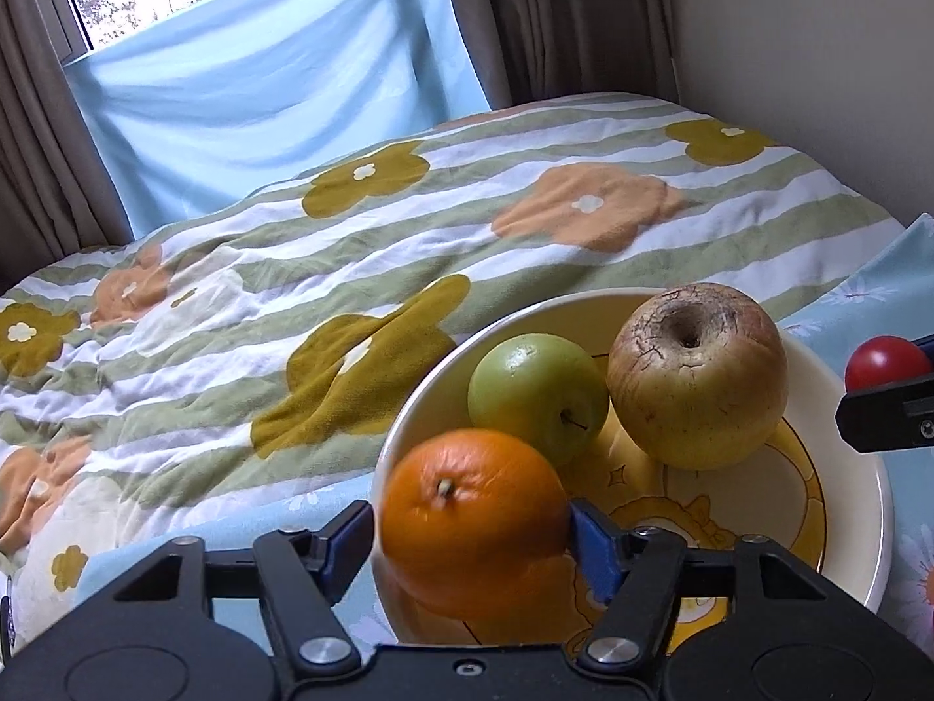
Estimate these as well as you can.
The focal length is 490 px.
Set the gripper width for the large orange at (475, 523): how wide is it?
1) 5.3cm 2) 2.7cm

1)

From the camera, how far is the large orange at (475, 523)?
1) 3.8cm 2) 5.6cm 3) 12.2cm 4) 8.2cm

3)

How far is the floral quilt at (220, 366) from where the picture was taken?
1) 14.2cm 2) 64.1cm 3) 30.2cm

2)

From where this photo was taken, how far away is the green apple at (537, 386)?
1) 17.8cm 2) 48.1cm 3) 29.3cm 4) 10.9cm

1)

